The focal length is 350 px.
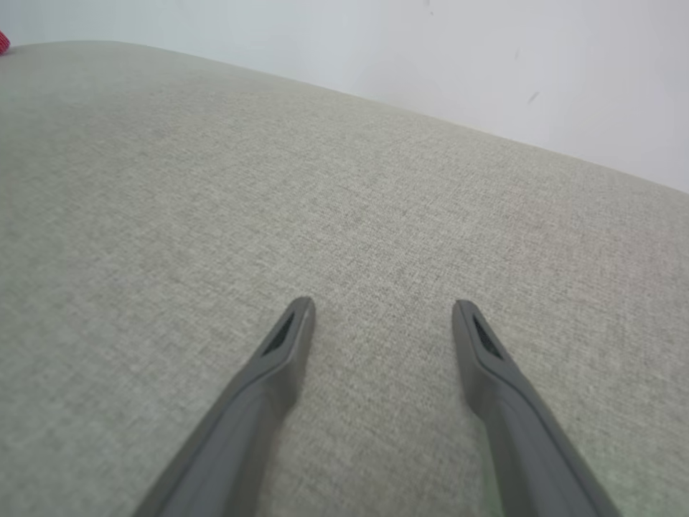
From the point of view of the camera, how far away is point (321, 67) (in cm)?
52.7

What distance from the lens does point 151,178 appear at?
0.521 feet

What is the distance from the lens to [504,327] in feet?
0.34

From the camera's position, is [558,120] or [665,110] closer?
[665,110]

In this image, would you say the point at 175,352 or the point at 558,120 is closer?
the point at 175,352

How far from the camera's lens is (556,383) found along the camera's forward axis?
0.09 metres

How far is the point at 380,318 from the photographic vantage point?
0.10 m

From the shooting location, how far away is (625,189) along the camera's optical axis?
18.1 cm

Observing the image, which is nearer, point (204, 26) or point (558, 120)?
point (558, 120)

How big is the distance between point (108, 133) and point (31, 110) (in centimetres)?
6.4

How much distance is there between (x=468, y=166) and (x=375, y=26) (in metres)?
0.36

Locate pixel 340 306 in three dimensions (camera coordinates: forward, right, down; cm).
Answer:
(10.8, -0.1, 1.5)

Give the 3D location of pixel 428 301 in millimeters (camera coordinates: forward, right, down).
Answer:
(110, 27, 14)

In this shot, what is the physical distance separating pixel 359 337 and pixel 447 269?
0.140ft

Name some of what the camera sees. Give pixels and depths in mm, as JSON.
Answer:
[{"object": "white wall", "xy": [431, 57], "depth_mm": 431}]

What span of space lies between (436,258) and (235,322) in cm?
7.0

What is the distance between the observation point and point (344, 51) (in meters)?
0.49

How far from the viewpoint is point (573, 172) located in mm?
193
